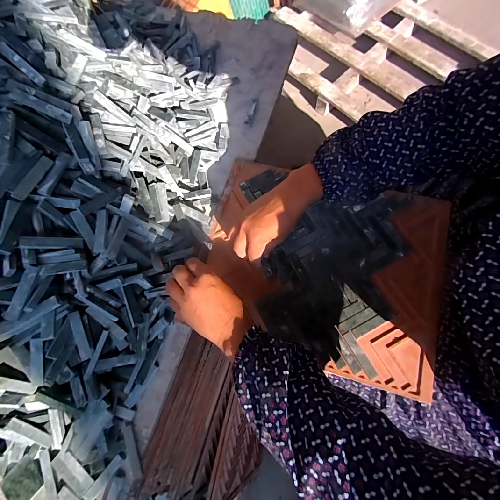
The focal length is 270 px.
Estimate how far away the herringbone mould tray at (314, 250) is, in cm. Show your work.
Edges: (206, 259), (439, 307)
Real size ≈ 35.6 cm
Size in pixels = √((439 - 206)² + (307 - 259)²) = 238 px
Distance = focal length × real size / size in pixels = 270 × 35.6 / 238 = 40.4 cm
